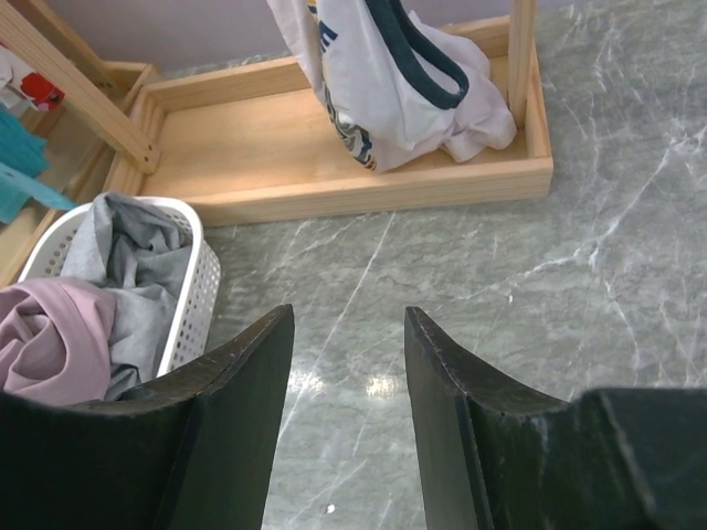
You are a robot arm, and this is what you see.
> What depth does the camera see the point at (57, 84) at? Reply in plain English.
From where the picture was taken, the point at (57, 84) is about 0.495 meters away.
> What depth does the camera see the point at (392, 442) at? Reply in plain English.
From where the picture was taken, the point at (392, 442) is about 0.409 meters away.
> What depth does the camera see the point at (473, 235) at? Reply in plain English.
From where the picture was taken, the point at (473, 235) is about 0.477 meters away.
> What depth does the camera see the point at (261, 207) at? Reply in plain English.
From where the picture was taken, the point at (261, 207) is about 0.528 meters away.
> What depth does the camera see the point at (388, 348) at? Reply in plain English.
From where the picture was taken, the point at (388, 348) is about 0.448 meters away.
